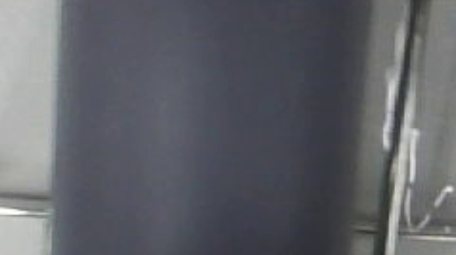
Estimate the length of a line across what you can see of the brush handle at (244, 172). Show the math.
True size ≈ 2.9 cm
Edges: (57, 165), (351, 177)
Apparent size = sqrt((351 - 57)^2 + (177 - 165)^2) = 294 px
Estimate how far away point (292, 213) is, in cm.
9.0
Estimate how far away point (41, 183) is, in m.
0.21
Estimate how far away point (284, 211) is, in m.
0.09
